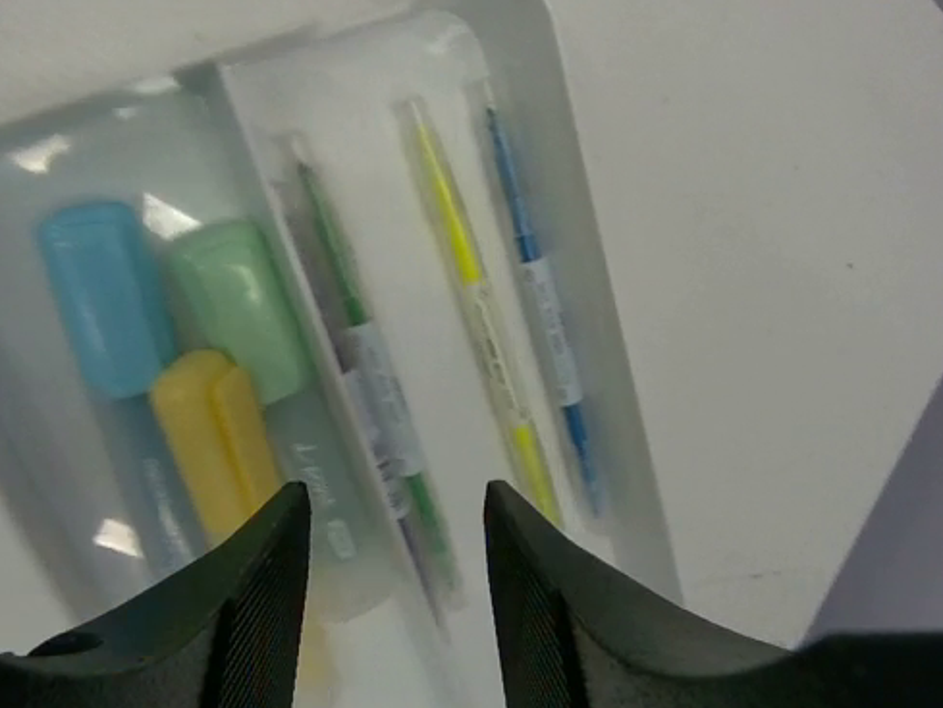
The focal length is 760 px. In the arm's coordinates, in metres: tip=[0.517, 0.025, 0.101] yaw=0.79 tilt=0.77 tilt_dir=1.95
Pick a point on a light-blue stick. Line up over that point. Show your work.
Light-blue stick: pixel (105, 321)
Going straight down, the gripper lands at: (317, 417)
Offset right in the picture ≈ -0.051 m
Offset up in the picture ≈ 0.029 m
Picture right, in the arm's axes = (cos(yaw), sin(yaw)) = (cos(0.79), sin(0.79)) = (0.704, 0.710)
Picture up, in the arm's axes = (-sin(yaw), cos(yaw)) = (-0.710, 0.704)
Move = offset right × picture right + offset up × picture up = -0.051 × (0.704, 0.710) + 0.029 × (-0.710, 0.704) = (-0.056, -0.016) m
Target = tip + move = (0.517, 0.025) + (-0.056, -0.016) = (0.461, 0.009) m
Length of the move = √((-0.056)² + (-0.016)²) = 0.058 m
Lined up before the move (within 0.02 m)? 0.058 ≥ 0.02, so no
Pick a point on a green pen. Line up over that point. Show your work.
Green pen: pixel (367, 406)
Going straight down, the gripper lands at: (317, 417)
Offset right in the picture ≈ 0.017 m
Offset up in the picture ≈ 0.001 m
Picture right, in the arm's axes = (cos(yaw), sin(yaw)) = (cos(0.79), sin(0.79)) = (0.704, 0.710)
Picture up, in the arm's axes = (-sin(yaw), cos(yaw)) = (-0.710, 0.704)
Move = offset right × picture right + offset up × picture up = 0.017 × (0.704, 0.710) + 0.001 × (-0.710, 0.704) = (0.011, 0.013) m
Target = tip + move = (0.517, 0.025) + (0.011, 0.013) = (0.528, 0.038) m
Length of the move = √(0.011² + 0.013²) = 0.017 m
Lined up before the move (within 0.02 m)? 0.017 < 0.02, so yes
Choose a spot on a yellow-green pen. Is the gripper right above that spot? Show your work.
Yellow-green pen: pixel (471, 311)
Going straight down, the gripper lands at: (317, 417)
Offset right in the picture ≈ 0.050 m
Offset up in the picture ≈ 0.027 m
Picture right, in the arm's axes = (cos(yaw), sin(yaw)) = (cos(0.79), sin(0.79)) = (0.704, 0.710)
Picture up, in the arm's axes = (-sin(yaw), cos(yaw)) = (-0.710, 0.704)
Move = offset right × picture right + offset up × picture up = 0.050 × (0.704, 0.710) + 0.027 × (-0.710, 0.704) = (0.016, 0.055) m
Target = tip + move = (0.517, 0.025) + (0.016, 0.055) = (0.533, 0.080) m
Length of the move = √(0.016² + 0.055²) = 0.057 m
Lined up (within 0.02 m)? 0.057 ≥ 0.02, so no
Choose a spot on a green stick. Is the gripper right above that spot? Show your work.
Green stick: pixel (371, 365)
Going straight down, the gripper lands at: (317, 417)
Offset right in the picture ≈ 0.018 m
Offset up in the picture ≈ 0.013 m
Picture right, in the arm's axes = (cos(yaw), sin(yaw)) = (cos(0.79), sin(0.79)) = (0.704, 0.710)
Picture up, in the arm's axes = (-sin(yaw), cos(yaw)) = (-0.710, 0.704)
Move = offset right × picture right + offset up × picture up = 0.018 × (0.704, 0.710) + 0.013 × (-0.710, 0.704) = (0.003, 0.022) m
Target = tip + move = (0.517, 0.025) + (0.003, 0.022) = (0.520, 0.047) m
Length of the move = √(0.003² + 0.022²) = 0.022 m
Lined up (within 0.02 m)? 0.022 ≥ 0.02, so no
